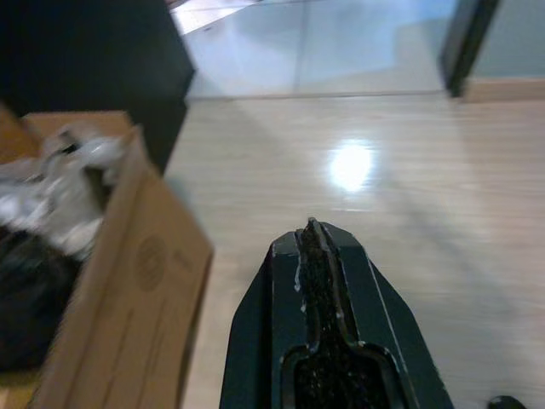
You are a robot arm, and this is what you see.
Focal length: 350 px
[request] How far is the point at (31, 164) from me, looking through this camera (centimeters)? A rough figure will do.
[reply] 43
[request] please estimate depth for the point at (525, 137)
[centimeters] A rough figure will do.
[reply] 84
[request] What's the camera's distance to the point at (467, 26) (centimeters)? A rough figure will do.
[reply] 82
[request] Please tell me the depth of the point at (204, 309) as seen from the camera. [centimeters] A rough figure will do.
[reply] 73
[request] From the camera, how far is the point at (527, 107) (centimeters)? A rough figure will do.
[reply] 88
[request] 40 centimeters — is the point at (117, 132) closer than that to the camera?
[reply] No.
